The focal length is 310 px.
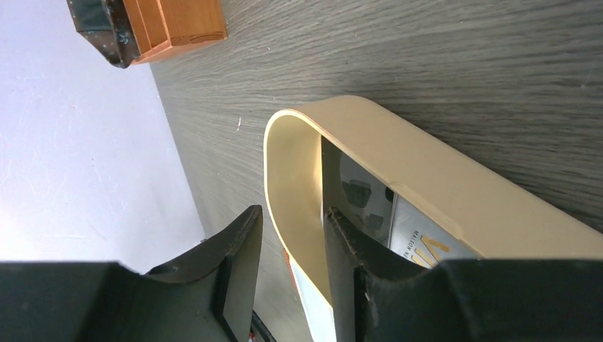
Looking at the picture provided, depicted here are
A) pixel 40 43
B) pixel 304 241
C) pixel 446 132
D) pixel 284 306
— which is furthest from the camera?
pixel 40 43

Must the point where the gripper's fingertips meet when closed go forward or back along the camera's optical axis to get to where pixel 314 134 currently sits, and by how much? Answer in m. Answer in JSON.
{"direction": "forward", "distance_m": 0.019}

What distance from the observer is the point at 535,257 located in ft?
0.265

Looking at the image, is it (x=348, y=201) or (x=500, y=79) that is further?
(x=348, y=201)

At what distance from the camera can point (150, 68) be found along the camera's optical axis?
0.694 m

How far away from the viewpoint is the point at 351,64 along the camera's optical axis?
0.501 feet

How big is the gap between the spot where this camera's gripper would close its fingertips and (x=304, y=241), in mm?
49

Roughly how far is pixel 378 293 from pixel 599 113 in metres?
0.084

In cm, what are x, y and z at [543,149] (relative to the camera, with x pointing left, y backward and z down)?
(-7.8, -9.6, -0.8)

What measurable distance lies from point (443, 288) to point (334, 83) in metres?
0.148

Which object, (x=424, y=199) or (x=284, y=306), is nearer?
(x=424, y=199)

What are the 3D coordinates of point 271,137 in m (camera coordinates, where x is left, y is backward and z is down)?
(0.013, -0.158, -0.019)

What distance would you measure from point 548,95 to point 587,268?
7.8 centimetres

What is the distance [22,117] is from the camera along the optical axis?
1.967 feet

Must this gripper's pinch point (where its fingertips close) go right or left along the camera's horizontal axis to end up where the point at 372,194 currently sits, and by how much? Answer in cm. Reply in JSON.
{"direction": "right", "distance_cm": 3.9}

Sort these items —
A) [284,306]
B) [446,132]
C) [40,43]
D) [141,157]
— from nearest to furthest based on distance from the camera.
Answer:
[446,132]
[284,306]
[40,43]
[141,157]

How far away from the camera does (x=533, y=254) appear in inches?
3.20

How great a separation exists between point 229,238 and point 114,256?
2.623ft

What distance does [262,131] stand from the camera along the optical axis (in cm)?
27.1

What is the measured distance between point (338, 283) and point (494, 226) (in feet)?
0.160

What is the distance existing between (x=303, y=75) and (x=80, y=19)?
398 millimetres

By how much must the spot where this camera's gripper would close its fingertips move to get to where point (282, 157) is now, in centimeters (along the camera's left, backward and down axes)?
(0.6, -2.5, -2.8)

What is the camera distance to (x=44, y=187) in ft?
2.109

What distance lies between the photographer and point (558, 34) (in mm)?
84

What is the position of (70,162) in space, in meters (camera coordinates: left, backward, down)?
(0.492, -0.658, -0.026)

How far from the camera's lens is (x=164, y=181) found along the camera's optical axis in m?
0.772
